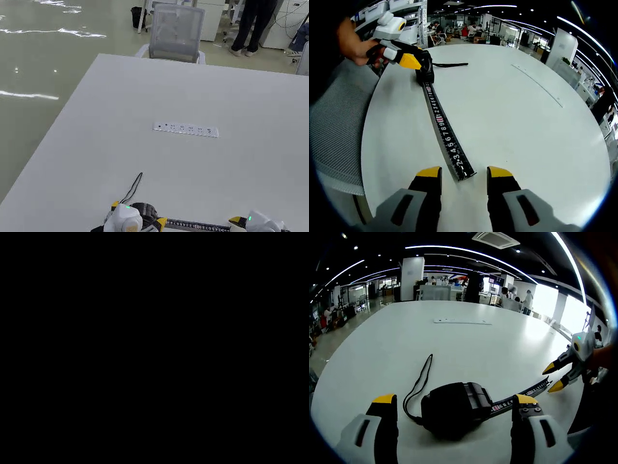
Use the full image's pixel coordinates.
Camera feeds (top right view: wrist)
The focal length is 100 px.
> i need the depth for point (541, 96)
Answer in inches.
Point (541, 96) sits about 10.2 inches away.
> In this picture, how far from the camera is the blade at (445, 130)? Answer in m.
Around 0.151 meters.
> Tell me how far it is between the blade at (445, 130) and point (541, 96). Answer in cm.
That's roughly 31.2 centimeters.
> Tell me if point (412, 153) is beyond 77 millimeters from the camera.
yes
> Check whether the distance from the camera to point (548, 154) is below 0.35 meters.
yes
